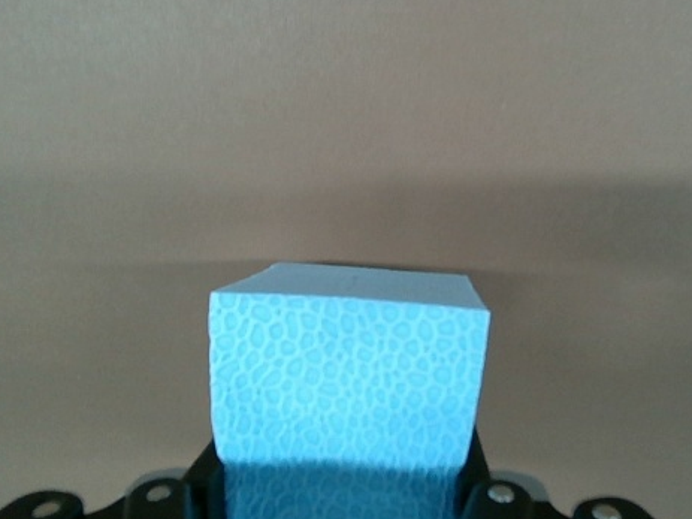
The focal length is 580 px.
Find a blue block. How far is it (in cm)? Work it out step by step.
Position in the image: (347, 367)
Edge pixels: (213, 411), (471, 430)
Span in pixels = √((471 − 213)² + (430 − 411)²) = 259 px
Physical span ≈ 5.5 cm
Depth = focal length × physical span ÷ span in pixels = 580 × 5.5 ÷ 259 = 12.3 cm
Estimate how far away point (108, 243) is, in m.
0.198
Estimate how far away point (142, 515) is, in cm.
10.9
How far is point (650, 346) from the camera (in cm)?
20.3
